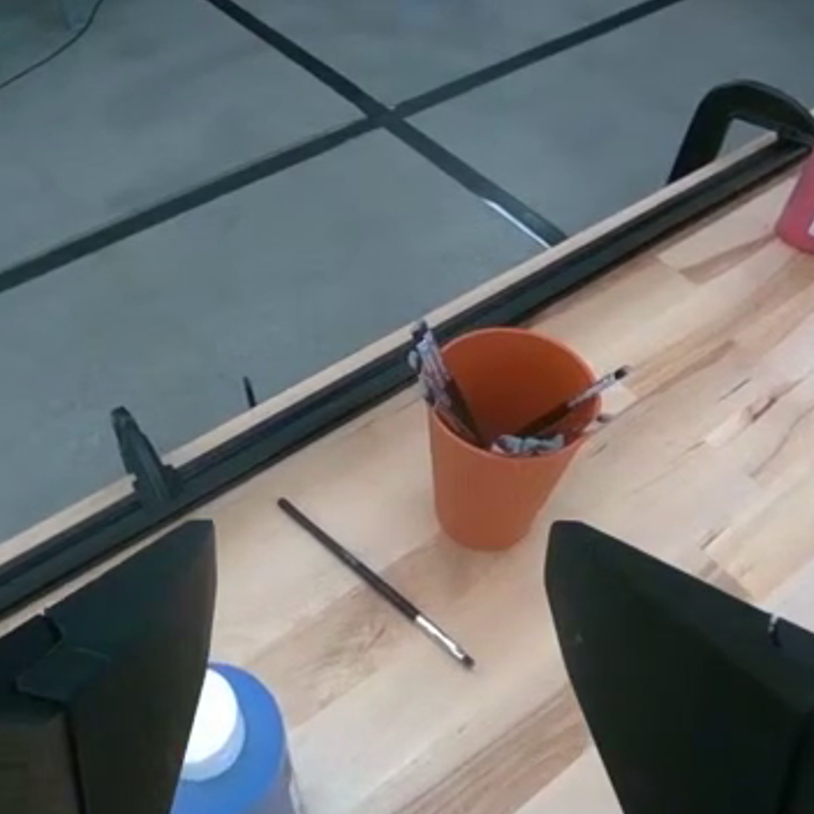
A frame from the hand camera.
Taking the orange cup at (521, 373) as the starting point, is the blue bottle at (234, 789) up or down in the frame? Down.
Is the orange cup at (521, 373) on the right-hand or left-hand side of the blue bottle at (234, 789) in this picture? Right.
With respect to the blue bottle at (234, 789), where is the orange cup at (521, 373) in depth from the camera: farther or closer? Farther.
